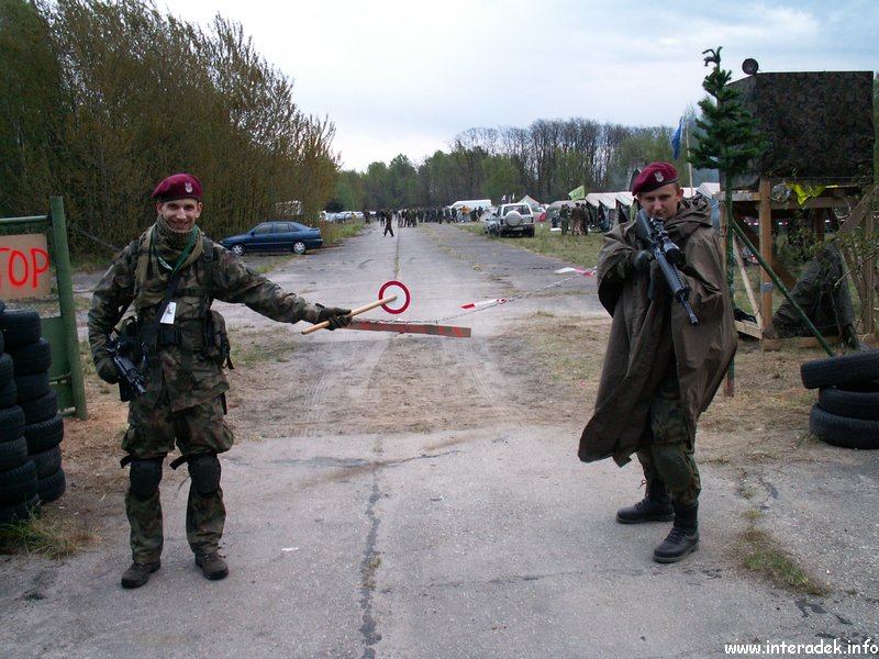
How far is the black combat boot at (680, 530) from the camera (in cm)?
423.4
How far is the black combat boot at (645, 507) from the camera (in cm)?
467.6
